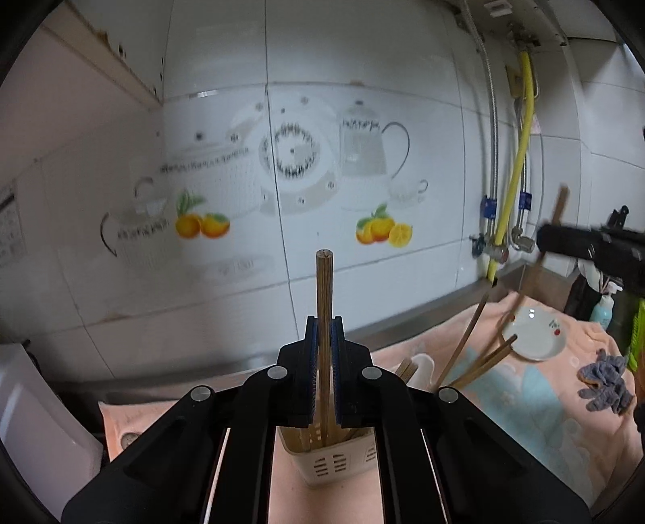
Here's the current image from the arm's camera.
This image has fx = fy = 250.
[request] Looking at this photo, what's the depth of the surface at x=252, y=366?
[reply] Roughly 0.323 m.
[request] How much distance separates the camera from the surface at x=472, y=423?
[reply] Roughly 0.052 m.
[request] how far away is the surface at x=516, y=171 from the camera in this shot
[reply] Roughly 0.356 m.
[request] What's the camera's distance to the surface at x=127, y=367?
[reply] Roughly 0.269 m.
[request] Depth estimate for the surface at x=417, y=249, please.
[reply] Roughly 0.386 m.
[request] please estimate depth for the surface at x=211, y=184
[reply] Roughly 0.248 m.
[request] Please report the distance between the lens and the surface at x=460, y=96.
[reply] Roughly 0.322 m.
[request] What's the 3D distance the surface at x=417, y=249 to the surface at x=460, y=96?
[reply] Roughly 0.294 m.
